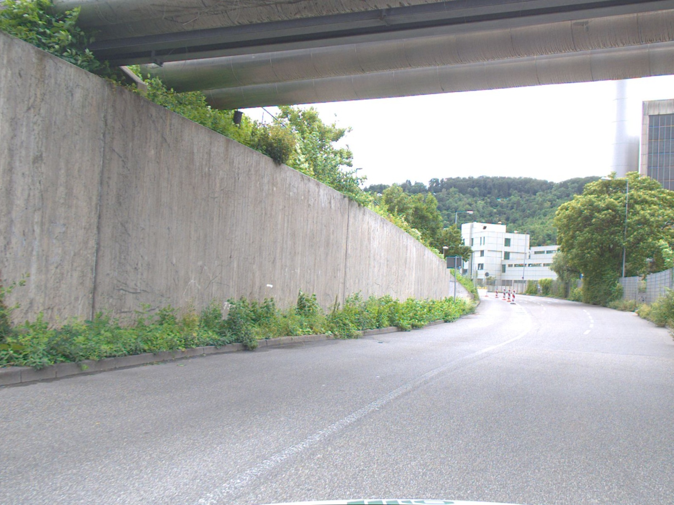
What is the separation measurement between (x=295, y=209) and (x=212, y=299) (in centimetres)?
389

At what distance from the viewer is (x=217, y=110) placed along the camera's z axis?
54.3 feet

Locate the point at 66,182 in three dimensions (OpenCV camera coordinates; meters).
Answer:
(-4.06, -1.01, 10.39)

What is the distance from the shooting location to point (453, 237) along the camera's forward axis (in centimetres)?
7496

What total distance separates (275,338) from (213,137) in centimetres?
400

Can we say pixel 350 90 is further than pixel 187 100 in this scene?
No

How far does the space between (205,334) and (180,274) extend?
1.58 m

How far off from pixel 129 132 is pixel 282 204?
5204 mm

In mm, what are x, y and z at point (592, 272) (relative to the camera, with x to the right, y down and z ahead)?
(27174, 2044, 71205)

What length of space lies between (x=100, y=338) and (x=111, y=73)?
470cm

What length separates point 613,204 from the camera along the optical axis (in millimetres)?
60876

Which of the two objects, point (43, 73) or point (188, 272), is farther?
point (188, 272)

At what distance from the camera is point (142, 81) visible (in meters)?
14.3

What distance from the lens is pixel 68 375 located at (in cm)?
853

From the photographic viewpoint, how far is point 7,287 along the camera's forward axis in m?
9.49

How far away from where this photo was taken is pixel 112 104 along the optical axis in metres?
11.2

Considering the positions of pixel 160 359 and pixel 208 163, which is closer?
pixel 160 359

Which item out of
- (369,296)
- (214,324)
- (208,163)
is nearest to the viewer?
(214,324)

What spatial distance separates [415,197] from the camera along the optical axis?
201ft

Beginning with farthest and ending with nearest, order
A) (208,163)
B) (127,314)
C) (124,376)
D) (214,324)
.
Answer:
1. (208,163)
2. (214,324)
3. (127,314)
4. (124,376)

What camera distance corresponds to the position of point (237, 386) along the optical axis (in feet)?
26.8

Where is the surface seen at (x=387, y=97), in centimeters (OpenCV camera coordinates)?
(105, -307, 1409)

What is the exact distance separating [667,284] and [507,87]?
27.3 metres
